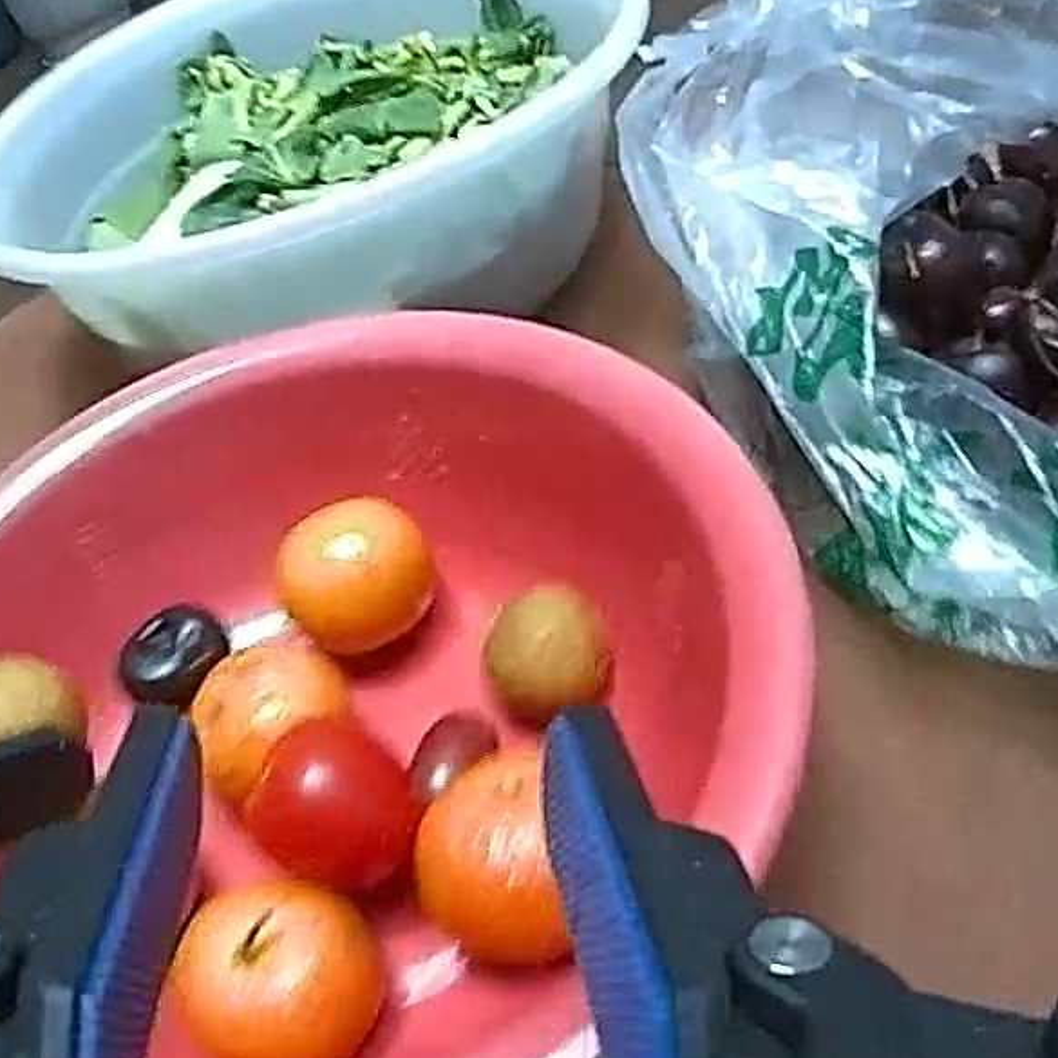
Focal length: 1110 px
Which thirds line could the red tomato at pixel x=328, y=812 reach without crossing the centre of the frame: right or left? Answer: left
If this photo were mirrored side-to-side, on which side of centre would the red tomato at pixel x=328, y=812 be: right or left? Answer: right
